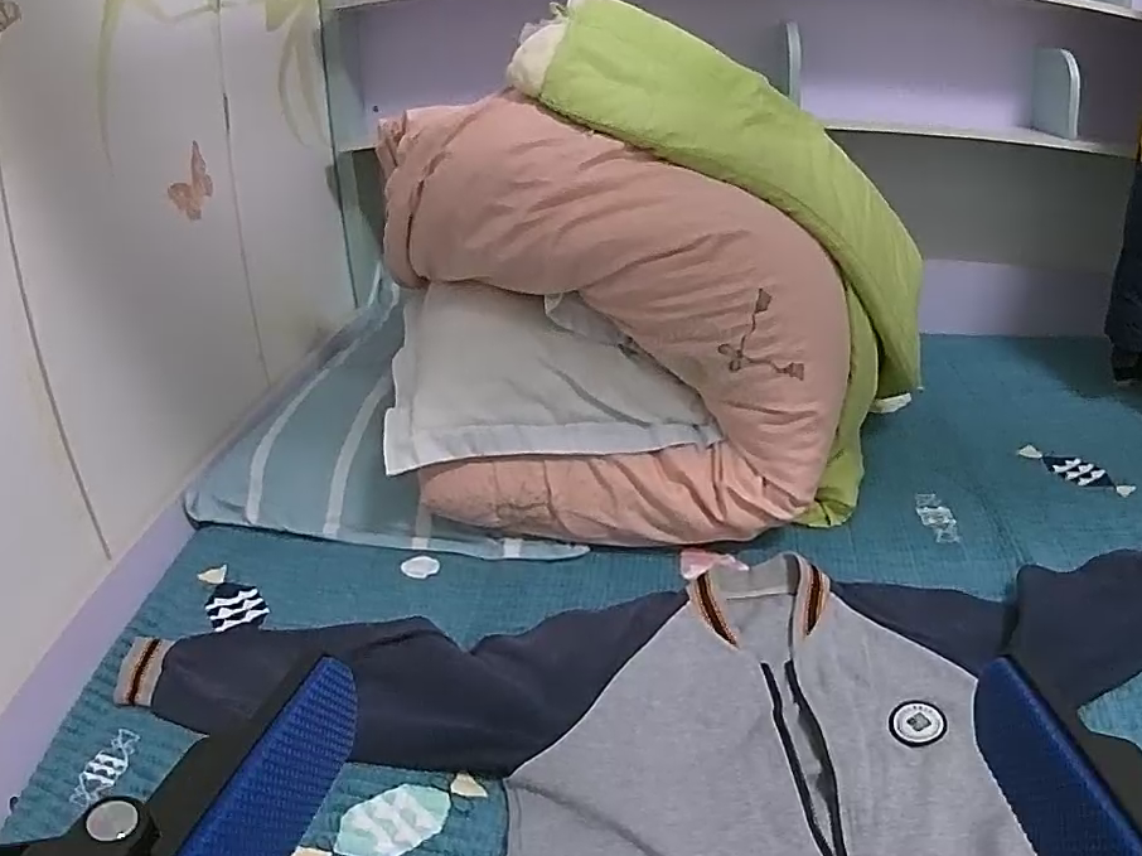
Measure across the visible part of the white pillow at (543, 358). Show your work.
Physical size: about 16.8 cm
Edges: (538, 298), (553, 454)
Size in pixels = sqrt((553 - 538)^2 + (454 - 298)^2) = 157 px
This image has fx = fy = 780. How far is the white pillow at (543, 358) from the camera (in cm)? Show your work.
Distance from the camera = focal length * physical size / size in pixels = 780 * 16.8 / 157 = 83.5 cm
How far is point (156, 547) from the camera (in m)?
0.726
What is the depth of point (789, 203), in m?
0.792
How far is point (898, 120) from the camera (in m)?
1.101
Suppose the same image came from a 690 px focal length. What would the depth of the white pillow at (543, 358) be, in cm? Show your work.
Distance from the camera = focal length * physical size / size in pixels = 690 * 16.8 / 157 = 73.8 cm
